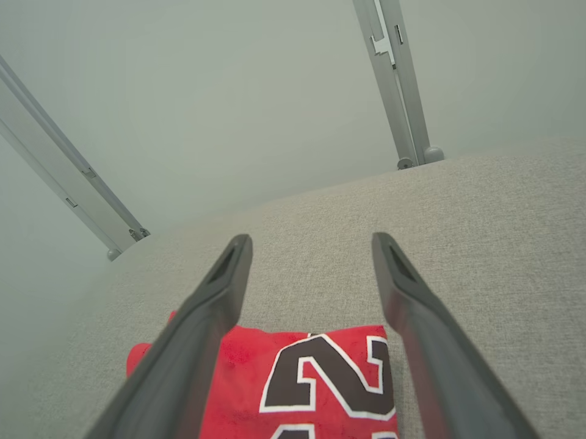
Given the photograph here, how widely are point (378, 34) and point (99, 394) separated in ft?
2.12

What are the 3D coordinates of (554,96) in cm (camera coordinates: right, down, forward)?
(44.8, -21.1, 48.8)

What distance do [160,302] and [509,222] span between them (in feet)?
1.24

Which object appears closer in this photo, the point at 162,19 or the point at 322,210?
the point at 322,210

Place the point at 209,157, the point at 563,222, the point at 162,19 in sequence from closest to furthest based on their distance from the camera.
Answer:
the point at 563,222 < the point at 162,19 < the point at 209,157

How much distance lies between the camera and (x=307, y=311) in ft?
0.82

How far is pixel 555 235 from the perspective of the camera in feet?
0.67

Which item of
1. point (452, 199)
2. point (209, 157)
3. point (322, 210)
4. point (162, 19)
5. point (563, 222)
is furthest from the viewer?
point (209, 157)

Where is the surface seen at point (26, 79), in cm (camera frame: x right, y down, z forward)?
(-68.1, -35.8, 75.1)

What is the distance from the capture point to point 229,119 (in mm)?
693

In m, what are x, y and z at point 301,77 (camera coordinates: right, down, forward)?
(0.017, -0.282, 0.596)

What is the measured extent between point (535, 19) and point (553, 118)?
18.1 centimetres

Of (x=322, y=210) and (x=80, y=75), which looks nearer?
(x=322, y=210)

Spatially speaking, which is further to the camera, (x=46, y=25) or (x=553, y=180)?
(x=46, y=25)

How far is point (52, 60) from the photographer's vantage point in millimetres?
696

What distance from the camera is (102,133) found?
0.81 metres

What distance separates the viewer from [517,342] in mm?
165

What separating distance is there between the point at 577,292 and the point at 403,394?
0.12 meters

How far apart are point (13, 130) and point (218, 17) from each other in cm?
73.0

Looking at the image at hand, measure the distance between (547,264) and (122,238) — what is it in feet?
3.72

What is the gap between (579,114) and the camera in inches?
19.32

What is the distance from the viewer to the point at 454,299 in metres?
0.20

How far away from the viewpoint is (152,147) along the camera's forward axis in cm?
79.7
